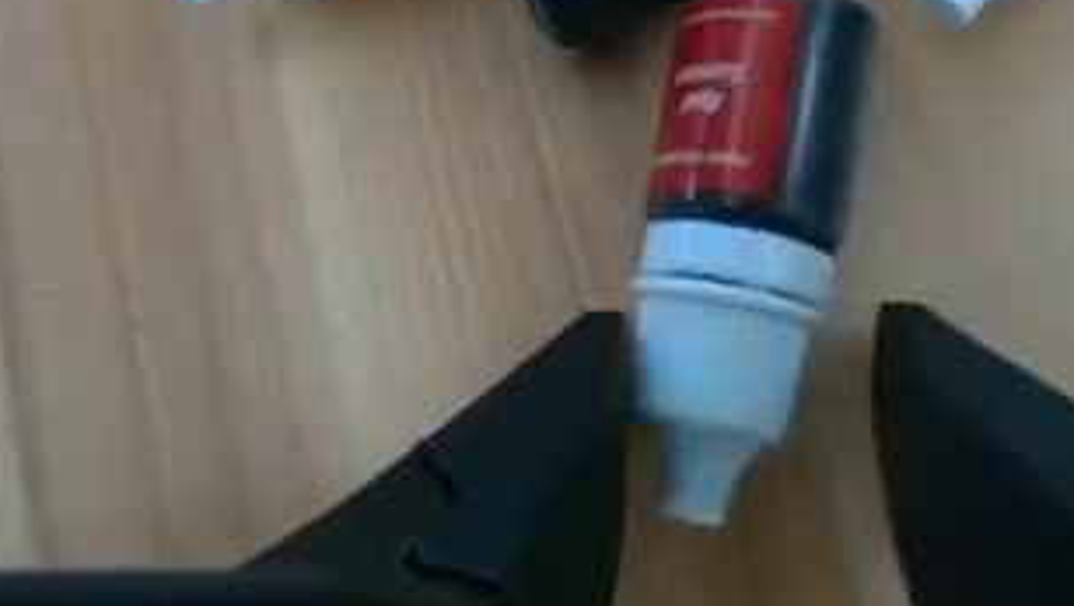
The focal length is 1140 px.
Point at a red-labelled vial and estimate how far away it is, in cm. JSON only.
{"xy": [753, 169], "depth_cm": 9.8}
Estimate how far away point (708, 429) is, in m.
0.098
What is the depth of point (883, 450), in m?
0.101
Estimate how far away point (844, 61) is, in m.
0.102
